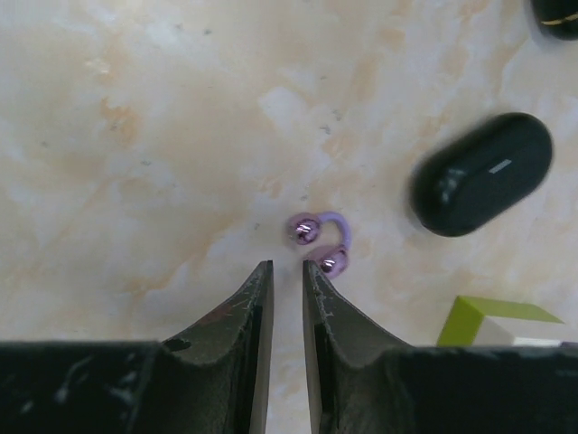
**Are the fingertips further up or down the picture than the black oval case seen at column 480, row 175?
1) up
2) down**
2

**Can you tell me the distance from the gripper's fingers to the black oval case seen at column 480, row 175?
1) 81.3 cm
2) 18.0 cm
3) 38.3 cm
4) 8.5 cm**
4

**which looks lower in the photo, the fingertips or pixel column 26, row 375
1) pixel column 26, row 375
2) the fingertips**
1

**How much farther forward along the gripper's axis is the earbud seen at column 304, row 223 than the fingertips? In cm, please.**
2.1 cm

